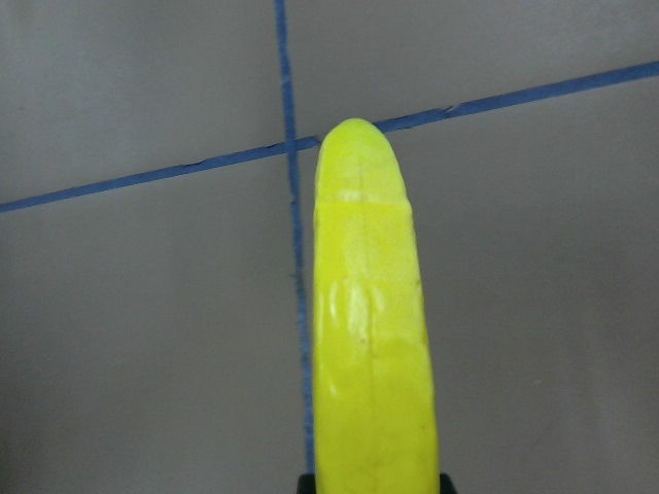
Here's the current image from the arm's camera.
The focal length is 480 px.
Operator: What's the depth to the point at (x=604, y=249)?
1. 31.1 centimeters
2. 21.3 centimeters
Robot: 1
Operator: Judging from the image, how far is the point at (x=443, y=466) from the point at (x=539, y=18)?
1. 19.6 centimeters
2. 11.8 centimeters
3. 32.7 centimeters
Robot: 3
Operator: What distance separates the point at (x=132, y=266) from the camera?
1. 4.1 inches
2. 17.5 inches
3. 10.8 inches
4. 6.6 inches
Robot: 2
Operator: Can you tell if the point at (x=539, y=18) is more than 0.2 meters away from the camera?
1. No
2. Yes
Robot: 2
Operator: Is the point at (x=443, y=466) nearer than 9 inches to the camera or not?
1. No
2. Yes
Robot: 1
